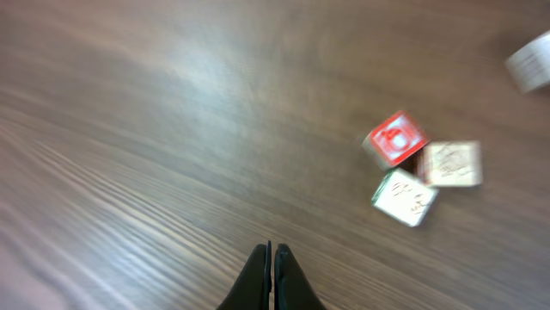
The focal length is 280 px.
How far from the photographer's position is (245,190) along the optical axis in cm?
25.3

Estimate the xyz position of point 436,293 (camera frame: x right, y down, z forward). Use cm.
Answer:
(12.6, 10.6, 21.1)

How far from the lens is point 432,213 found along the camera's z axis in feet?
0.718

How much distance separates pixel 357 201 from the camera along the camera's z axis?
23.2 centimetres

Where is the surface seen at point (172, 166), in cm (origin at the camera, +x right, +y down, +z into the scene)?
(-9.7, 1.2, 27.1)

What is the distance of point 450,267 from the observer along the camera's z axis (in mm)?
212

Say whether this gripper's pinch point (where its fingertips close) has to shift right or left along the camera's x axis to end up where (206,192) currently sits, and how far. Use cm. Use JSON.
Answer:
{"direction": "left", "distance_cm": 6.1}

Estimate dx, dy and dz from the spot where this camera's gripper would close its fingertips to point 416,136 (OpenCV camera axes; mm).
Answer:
(104, -48, 104)

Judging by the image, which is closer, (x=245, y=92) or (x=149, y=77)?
(x=245, y=92)

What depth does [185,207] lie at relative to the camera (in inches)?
10.33

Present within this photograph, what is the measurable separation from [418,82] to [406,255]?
5.59 inches

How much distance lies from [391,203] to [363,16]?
0.167 metres

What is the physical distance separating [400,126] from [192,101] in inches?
7.45

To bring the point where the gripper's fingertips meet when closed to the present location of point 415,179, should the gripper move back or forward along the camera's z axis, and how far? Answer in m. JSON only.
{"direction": "forward", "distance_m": 0.102}

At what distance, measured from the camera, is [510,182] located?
8.27 inches

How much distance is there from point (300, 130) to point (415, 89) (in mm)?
102

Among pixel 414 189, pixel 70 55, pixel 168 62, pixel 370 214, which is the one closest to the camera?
pixel 414 189

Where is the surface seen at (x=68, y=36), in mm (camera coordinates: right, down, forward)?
(-235, -136, 318)

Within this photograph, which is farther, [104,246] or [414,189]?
[104,246]

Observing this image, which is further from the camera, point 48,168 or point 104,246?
point 48,168

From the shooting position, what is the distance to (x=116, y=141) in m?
0.287

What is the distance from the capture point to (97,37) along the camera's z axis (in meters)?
0.310

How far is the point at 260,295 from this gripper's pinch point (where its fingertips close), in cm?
3.4

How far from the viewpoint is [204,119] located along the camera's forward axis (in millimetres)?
270

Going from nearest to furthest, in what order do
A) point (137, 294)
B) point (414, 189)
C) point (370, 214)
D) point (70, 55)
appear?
point (414, 189), point (370, 214), point (137, 294), point (70, 55)

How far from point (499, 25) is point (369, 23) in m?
0.102

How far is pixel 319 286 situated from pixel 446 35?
23.5 centimetres
